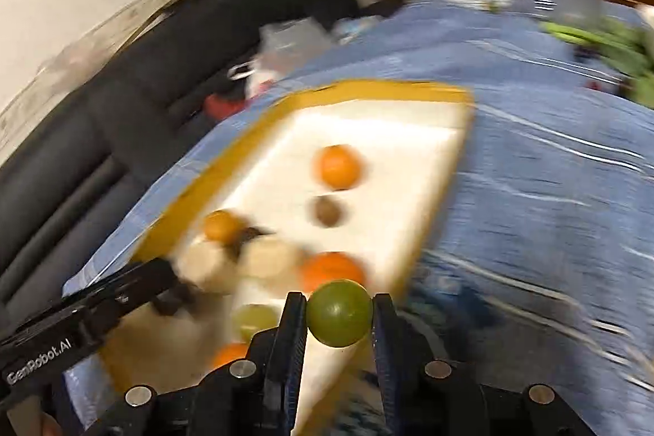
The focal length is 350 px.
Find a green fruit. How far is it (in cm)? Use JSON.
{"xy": [338, 313], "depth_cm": 11.5}
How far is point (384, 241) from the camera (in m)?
0.222
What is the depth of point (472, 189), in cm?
22.7
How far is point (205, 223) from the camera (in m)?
0.245
